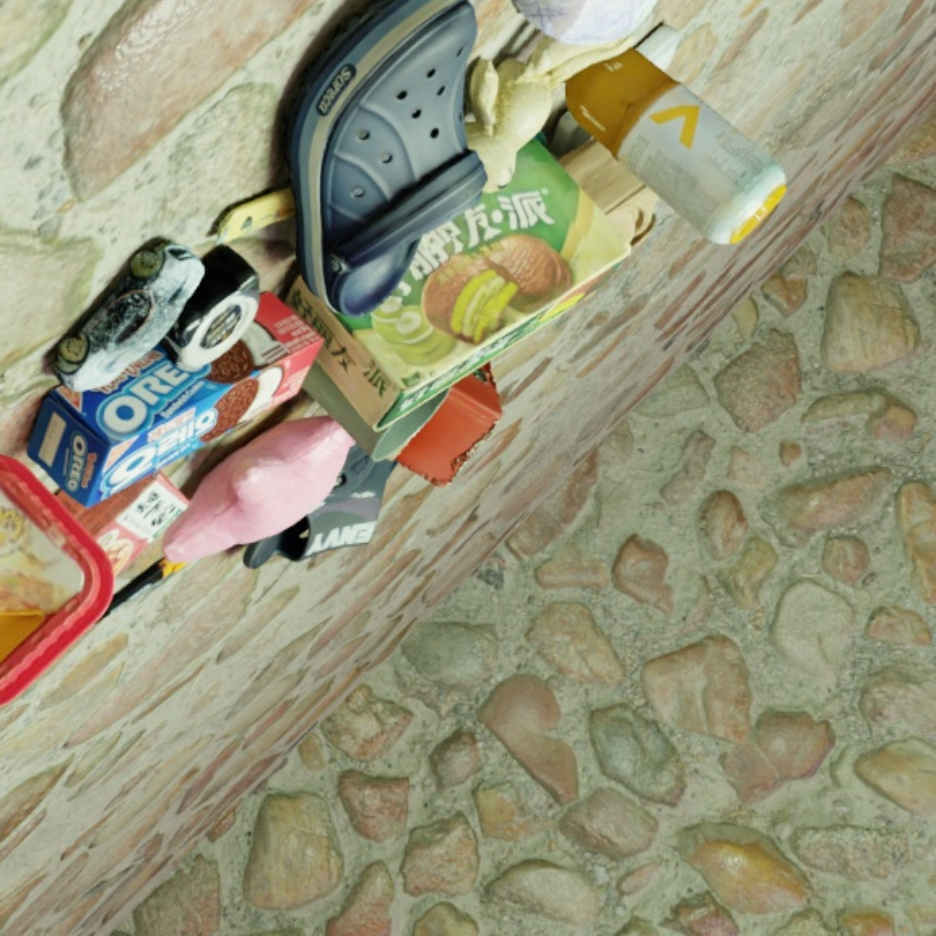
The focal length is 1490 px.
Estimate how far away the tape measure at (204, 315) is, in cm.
89.5
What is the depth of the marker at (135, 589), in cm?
126.2
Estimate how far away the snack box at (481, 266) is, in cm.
105.3
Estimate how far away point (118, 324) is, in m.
0.814
